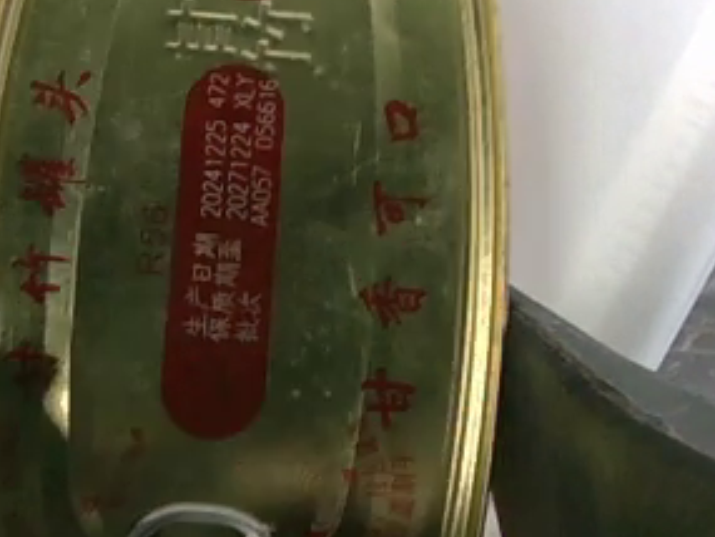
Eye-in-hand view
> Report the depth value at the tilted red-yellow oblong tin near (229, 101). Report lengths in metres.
0.132 m
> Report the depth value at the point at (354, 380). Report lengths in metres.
0.127 m
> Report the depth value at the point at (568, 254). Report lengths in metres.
0.171 m
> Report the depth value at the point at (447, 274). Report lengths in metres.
0.129 m
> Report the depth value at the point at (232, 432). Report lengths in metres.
0.126 m
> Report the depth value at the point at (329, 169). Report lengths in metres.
0.131 m
